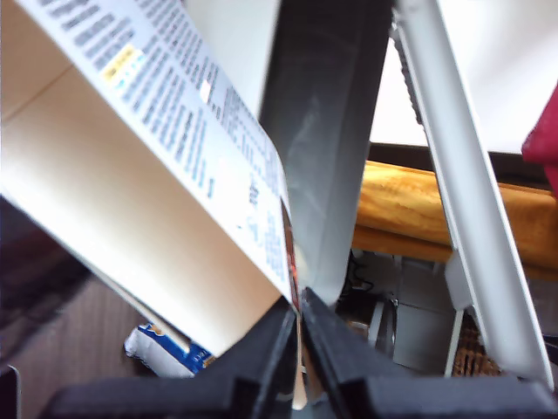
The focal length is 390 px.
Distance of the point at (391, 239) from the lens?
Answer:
About 0.693 m from the camera.
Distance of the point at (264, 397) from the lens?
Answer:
About 0.077 m from the camera.
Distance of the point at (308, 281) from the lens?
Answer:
About 0.423 m from the camera.
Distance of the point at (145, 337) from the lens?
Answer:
About 1.134 m from the camera.
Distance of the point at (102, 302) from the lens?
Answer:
About 1.018 m from the camera.
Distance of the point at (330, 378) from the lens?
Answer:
About 0.082 m from the camera.
